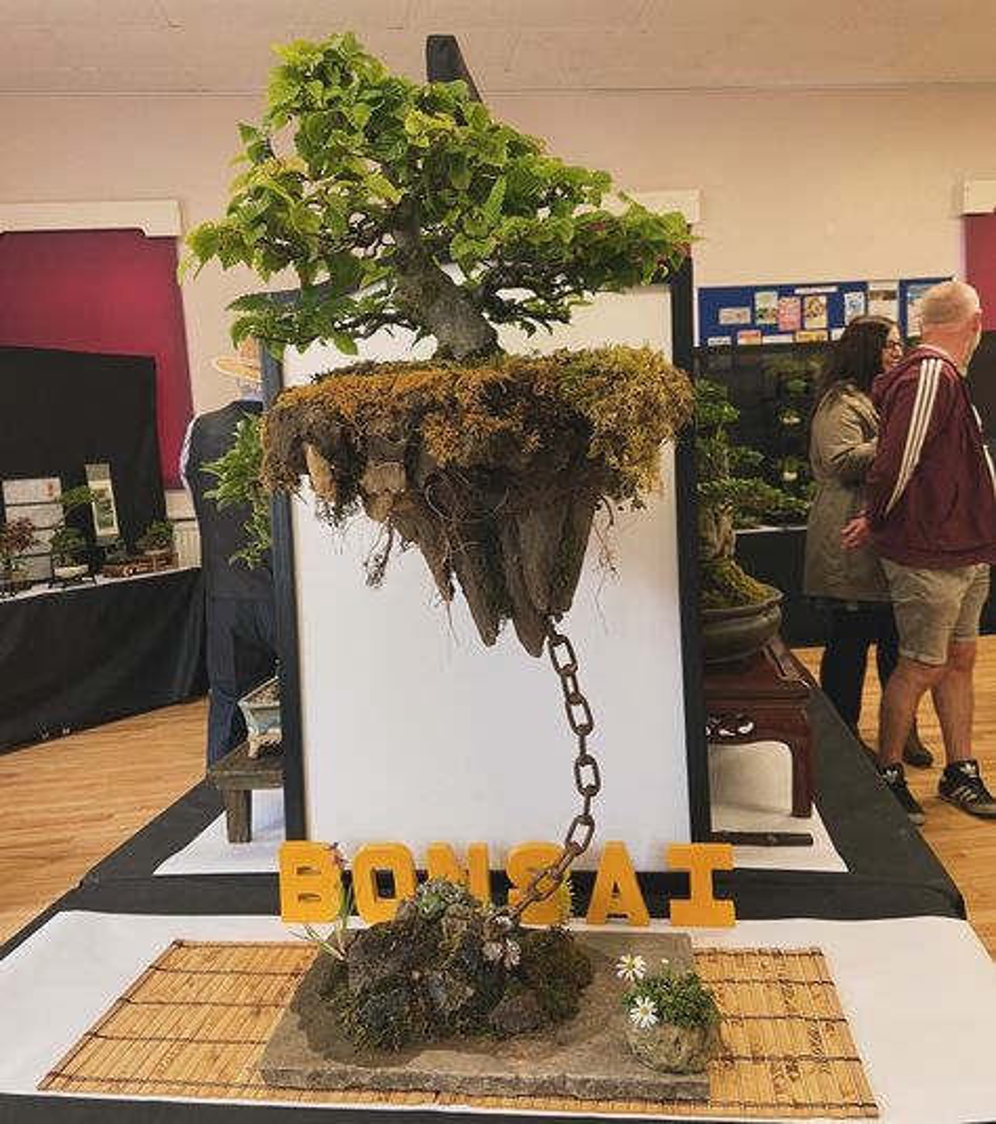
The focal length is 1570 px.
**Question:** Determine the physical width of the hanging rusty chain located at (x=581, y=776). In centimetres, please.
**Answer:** Looks like 2.2 cm.

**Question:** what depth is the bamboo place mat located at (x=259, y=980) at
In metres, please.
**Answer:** 1.279 m.

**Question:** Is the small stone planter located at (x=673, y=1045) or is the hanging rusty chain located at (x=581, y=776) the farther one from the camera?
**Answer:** The hanging rusty chain is further.

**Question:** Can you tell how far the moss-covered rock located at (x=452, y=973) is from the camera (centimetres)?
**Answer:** About 117.7 cm from the camera.

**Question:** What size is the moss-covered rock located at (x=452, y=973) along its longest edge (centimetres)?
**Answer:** 19.9 cm.

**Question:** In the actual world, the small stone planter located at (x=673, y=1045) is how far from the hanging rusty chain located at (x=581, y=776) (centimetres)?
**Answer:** They're about 29.3 cm apart.

